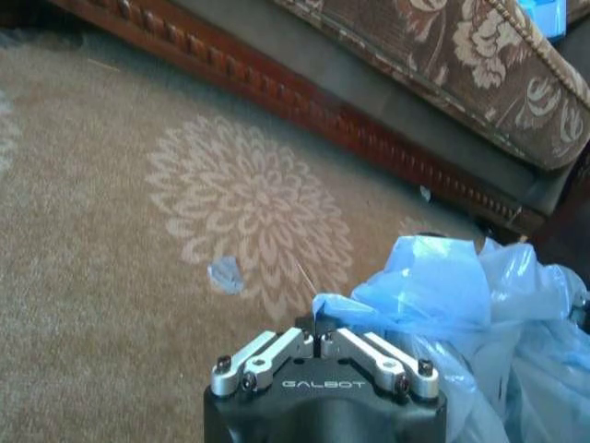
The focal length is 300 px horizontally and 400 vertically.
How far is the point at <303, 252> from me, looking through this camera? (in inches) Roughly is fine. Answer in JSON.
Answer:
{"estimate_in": 24}
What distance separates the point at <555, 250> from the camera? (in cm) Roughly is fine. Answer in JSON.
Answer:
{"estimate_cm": 56}
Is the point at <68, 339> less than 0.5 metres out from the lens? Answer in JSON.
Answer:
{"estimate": true}
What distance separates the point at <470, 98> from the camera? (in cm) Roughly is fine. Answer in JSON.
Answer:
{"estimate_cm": 70}
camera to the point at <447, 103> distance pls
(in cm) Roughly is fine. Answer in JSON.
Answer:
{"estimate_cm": 70}
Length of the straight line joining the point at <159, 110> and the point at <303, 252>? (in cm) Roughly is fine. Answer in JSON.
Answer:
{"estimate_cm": 38}
